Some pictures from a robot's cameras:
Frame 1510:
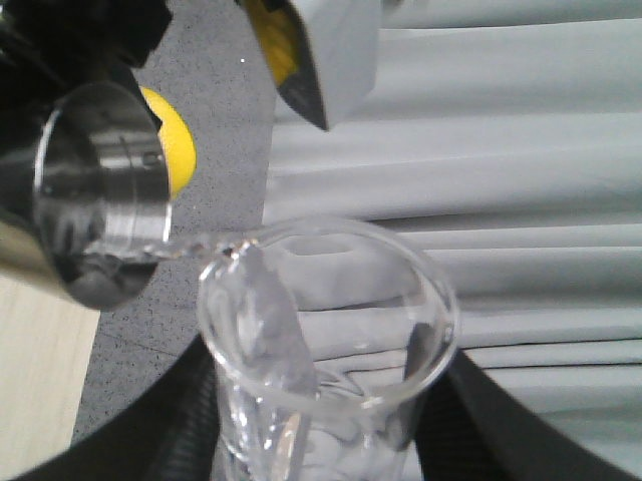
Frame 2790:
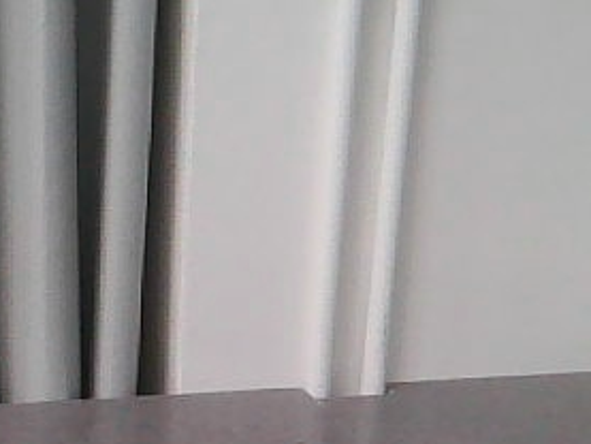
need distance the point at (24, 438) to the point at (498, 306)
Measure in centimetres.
43.6cm
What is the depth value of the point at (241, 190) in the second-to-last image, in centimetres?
66.3cm
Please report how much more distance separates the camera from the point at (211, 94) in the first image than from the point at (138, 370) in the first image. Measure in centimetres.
15.5cm
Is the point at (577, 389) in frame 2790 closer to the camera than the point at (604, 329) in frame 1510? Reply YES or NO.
NO
